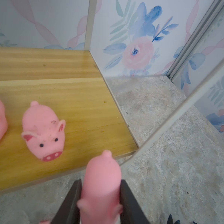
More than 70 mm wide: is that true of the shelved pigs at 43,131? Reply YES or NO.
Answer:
NO.
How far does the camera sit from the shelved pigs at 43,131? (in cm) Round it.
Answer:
10 cm.
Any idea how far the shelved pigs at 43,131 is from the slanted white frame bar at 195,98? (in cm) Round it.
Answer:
11 cm.
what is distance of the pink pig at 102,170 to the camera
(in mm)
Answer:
84 mm.
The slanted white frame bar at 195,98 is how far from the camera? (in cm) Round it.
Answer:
8 cm.
